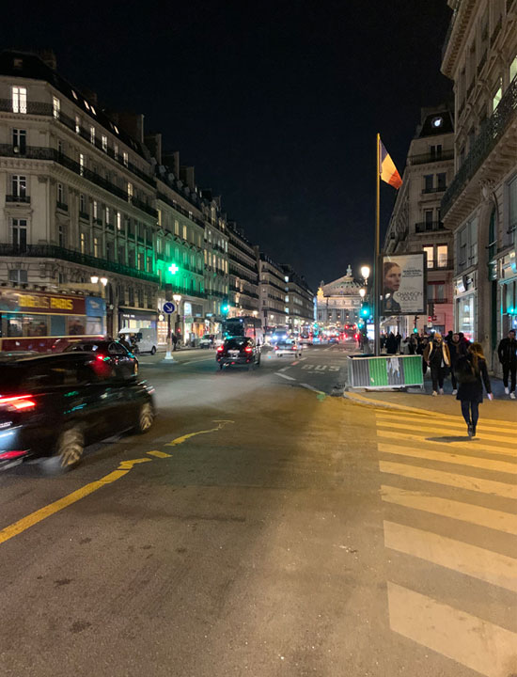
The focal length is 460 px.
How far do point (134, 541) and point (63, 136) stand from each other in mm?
41925

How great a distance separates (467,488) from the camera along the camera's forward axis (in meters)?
5.89

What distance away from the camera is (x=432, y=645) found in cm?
291

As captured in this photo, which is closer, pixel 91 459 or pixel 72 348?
pixel 91 459

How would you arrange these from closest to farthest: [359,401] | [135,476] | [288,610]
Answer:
[288,610], [135,476], [359,401]

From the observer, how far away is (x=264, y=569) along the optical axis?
3799mm

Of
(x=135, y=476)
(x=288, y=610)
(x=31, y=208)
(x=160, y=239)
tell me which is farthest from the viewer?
(x=160, y=239)

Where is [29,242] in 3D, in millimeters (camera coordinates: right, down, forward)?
(-18325, -7714, 36781)

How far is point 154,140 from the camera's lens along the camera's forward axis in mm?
58125

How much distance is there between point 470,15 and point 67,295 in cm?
2485

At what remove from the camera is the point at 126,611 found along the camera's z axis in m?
3.20

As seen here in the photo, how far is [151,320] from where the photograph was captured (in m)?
54.1

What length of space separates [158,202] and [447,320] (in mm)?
36598

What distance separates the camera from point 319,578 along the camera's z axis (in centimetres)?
366

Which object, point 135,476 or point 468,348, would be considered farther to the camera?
point 468,348

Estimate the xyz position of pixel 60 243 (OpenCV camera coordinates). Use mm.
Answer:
(-16663, -8035, 38688)

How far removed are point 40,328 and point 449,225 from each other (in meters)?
23.7

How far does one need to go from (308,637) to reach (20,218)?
134 feet

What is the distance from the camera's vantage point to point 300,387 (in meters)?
16.9

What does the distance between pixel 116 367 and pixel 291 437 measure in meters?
3.55

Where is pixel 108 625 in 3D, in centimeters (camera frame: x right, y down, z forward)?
(-99, 191, 305)

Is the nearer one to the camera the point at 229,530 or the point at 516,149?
the point at 229,530

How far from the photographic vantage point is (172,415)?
11008mm
